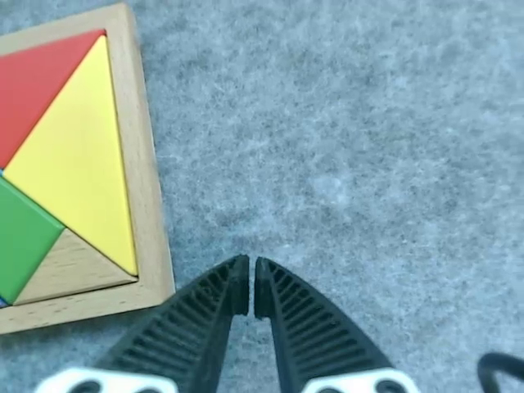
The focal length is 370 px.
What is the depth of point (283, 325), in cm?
9.4
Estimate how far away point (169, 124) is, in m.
0.150
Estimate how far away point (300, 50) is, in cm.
14.9
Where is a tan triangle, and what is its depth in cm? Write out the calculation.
Position in the image: (70, 270)
Endpoints: (64, 230), (76, 292)
Span in the image = sqrt((76 - 64)^2 + (292 - 230)^2) = 63 px
Real span: about 2.3 cm
Distance from the camera = focal length * real span / span in the image = 370 * 2.3 / 63 = 13.5 cm
